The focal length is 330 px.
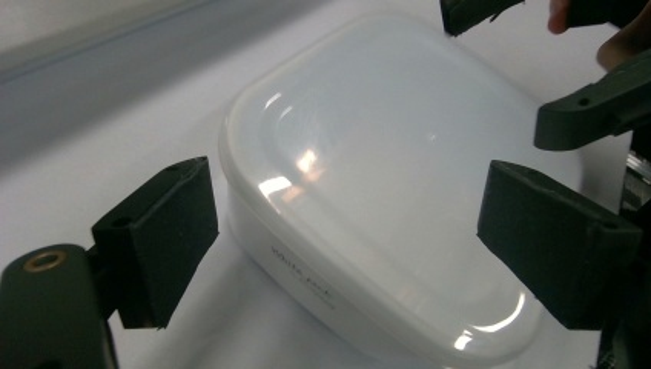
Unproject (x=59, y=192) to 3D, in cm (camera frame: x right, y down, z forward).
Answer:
(-11.0, 0.3, 13.7)

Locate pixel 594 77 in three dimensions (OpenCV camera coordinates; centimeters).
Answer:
(26.1, -10.4, 32.1)

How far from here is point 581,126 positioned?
110 millimetres

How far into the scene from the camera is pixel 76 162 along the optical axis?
0.145 m

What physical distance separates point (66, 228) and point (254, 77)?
4.82 inches

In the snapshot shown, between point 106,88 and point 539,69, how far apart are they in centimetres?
33.7

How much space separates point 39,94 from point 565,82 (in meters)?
0.387

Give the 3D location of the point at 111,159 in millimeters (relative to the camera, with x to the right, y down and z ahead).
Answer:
(-97, -12, 151)

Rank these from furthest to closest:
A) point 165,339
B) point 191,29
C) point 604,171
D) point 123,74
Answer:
point 604,171
point 191,29
point 123,74
point 165,339

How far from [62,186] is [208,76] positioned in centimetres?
9.3

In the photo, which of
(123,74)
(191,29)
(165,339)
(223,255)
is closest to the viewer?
(165,339)

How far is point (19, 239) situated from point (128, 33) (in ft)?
0.408

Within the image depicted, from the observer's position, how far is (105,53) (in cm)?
17.8

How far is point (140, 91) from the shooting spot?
0.567 feet

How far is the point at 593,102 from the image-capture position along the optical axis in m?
0.106

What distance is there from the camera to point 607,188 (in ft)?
0.807

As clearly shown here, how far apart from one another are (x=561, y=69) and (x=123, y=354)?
1.277 feet

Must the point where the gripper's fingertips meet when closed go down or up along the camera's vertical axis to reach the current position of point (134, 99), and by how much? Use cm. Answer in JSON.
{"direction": "up", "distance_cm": 4.6}

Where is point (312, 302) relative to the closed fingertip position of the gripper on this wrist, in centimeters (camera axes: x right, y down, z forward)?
(-1.5, 4.6, 2.3)

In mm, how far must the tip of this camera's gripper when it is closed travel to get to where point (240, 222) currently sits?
58

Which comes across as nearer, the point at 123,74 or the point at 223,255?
the point at 223,255

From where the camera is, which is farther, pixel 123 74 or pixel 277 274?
pixel 123 74

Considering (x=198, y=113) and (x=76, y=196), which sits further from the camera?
(x=198, y=113)

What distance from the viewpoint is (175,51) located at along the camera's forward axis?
193mm

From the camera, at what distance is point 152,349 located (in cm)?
11.9

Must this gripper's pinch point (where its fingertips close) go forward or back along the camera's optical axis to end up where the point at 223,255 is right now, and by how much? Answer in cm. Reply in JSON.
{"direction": "forward", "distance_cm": 3.1}

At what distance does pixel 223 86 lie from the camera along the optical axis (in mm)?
190
